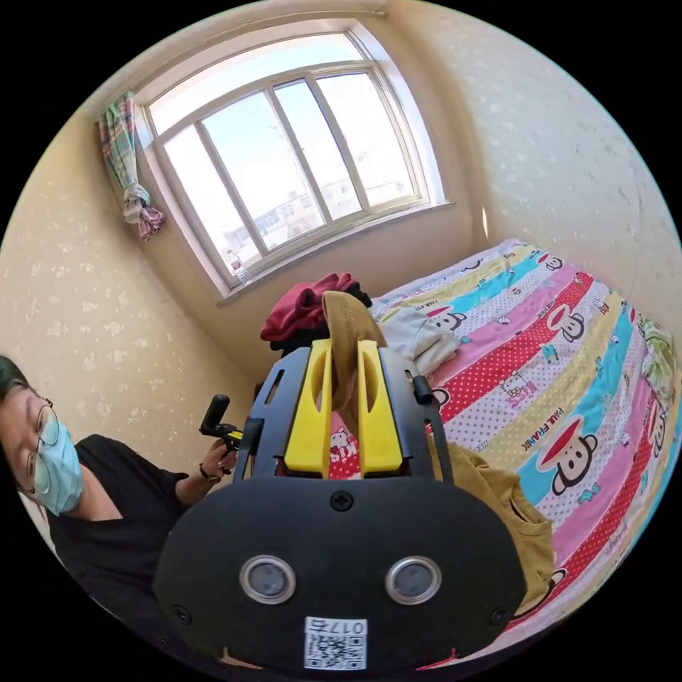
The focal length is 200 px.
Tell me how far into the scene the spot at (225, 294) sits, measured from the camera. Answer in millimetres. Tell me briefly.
The camera is 1265 mm from the spot at (225, 294).
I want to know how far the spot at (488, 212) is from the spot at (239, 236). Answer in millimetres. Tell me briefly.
The distance is about 1864 mm.
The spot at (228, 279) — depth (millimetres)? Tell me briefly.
The spot at (228, 279) sits about 1288 mm away.
